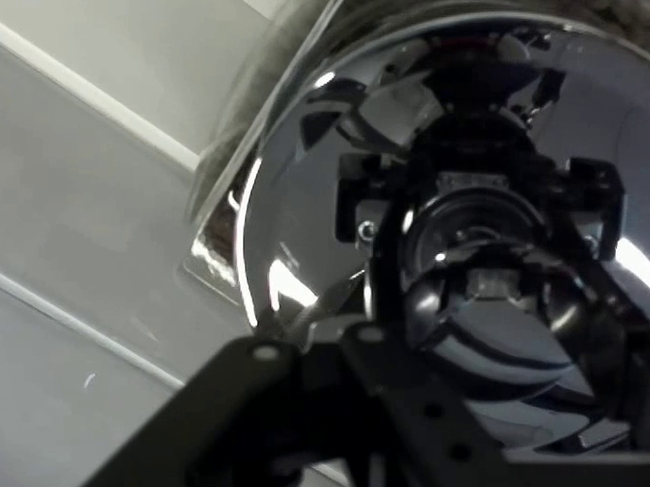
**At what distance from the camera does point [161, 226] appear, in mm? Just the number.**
369

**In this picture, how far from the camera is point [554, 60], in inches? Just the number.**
6.2

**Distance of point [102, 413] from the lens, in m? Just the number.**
0.339

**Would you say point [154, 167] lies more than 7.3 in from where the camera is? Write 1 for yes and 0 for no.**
1

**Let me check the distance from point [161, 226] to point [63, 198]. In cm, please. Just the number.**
4.9

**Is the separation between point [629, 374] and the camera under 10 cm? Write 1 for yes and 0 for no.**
0

